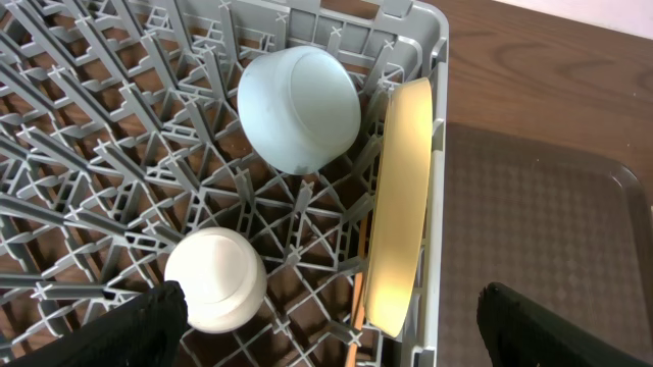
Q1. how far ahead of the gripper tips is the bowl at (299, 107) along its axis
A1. 7.5 in

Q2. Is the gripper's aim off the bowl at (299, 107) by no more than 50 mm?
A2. Yes

